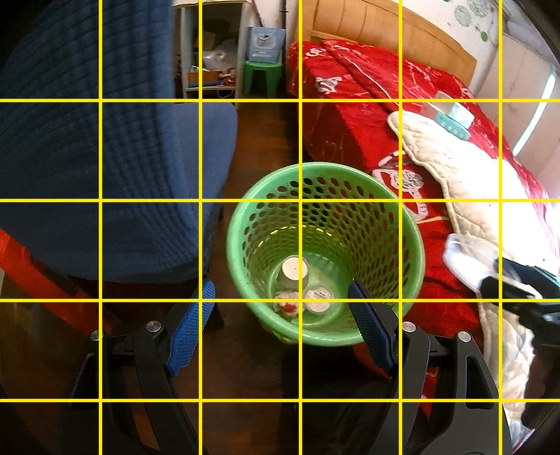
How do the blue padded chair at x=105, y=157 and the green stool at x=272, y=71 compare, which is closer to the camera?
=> the blue padded chair
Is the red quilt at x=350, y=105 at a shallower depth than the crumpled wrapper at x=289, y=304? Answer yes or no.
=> no
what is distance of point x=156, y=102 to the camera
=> 7.9 centimetres
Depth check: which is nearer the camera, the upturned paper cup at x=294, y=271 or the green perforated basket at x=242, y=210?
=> the green perforated basket
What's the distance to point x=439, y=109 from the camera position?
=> 42.8 centimetres
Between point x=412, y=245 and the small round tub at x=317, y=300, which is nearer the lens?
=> point x=412, y=245
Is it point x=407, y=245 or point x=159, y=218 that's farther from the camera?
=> point x=407, y=245
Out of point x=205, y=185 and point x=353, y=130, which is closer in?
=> point x=205, y=185
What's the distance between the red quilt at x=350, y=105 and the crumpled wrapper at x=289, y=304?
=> 54.8 centimetres
